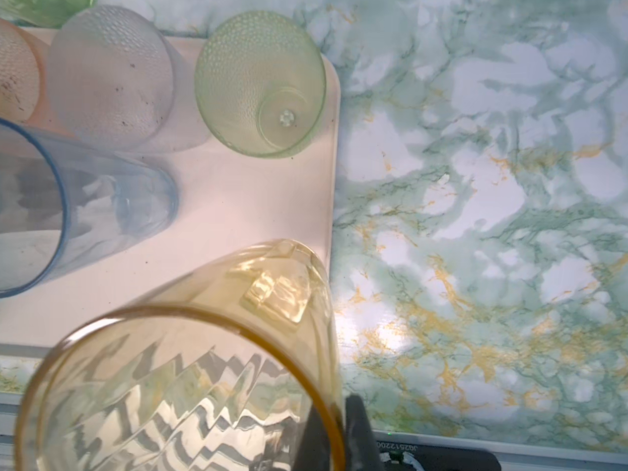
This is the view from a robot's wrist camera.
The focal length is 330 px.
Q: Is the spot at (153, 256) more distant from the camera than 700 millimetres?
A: No
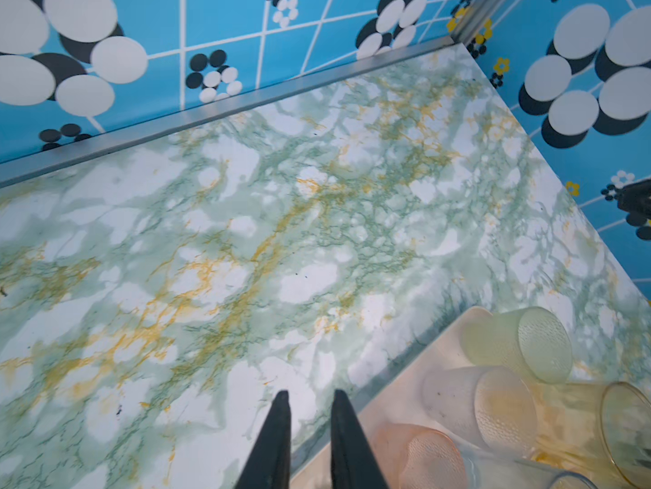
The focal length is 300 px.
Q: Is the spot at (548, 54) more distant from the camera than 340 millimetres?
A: Yes
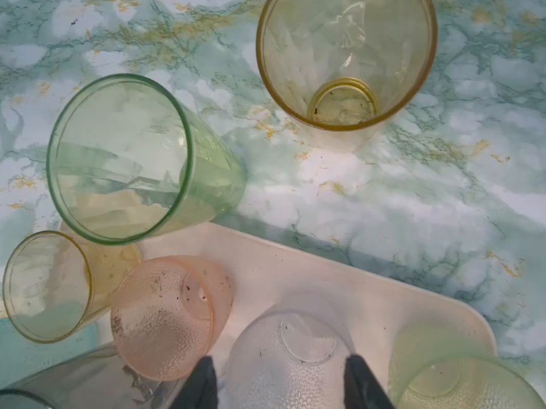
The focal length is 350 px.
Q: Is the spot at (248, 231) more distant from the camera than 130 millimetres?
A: Yes
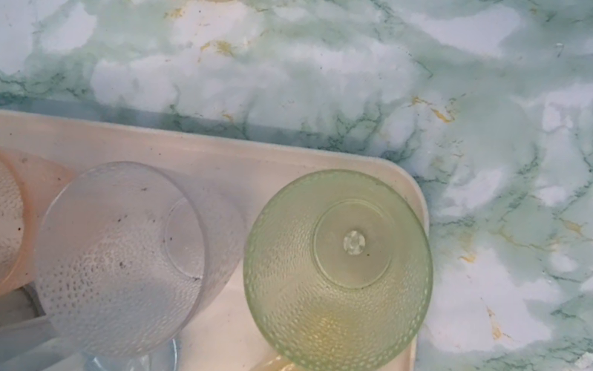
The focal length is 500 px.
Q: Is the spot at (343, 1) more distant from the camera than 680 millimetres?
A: No
